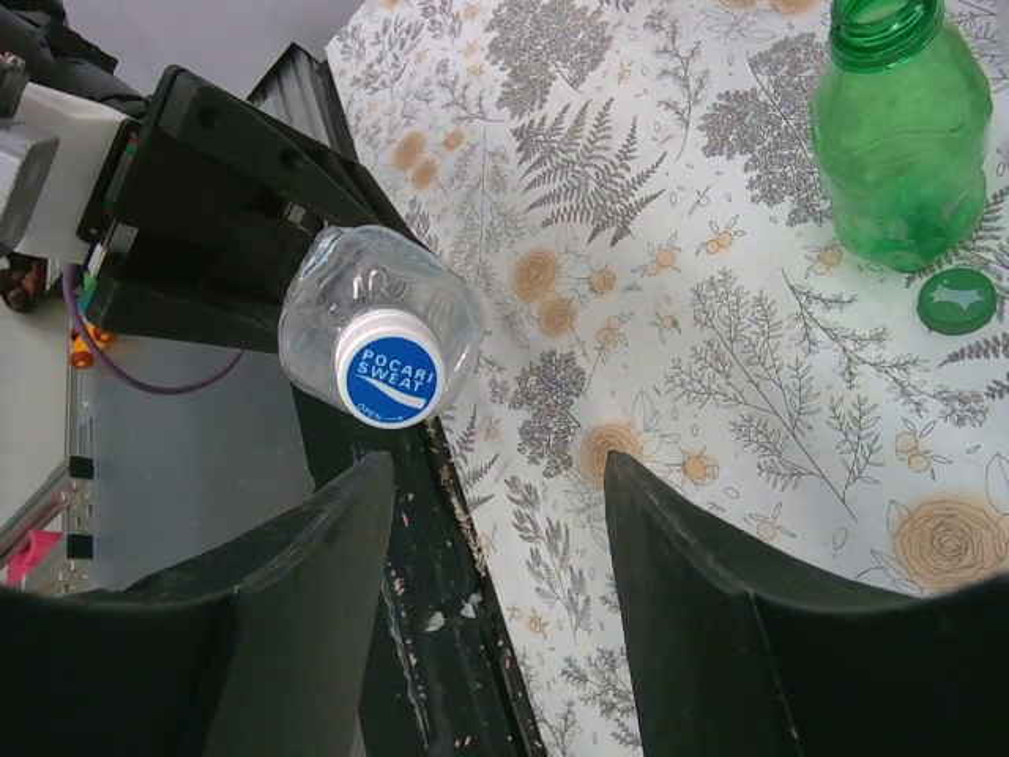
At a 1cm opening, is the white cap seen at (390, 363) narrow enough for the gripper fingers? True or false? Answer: false
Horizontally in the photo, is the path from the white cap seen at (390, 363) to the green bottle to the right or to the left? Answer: right
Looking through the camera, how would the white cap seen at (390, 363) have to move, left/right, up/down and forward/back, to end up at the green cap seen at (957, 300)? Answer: right 23.8cm, up 3.3cm, forward 11.5cm
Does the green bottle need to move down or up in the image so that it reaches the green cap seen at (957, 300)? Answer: down
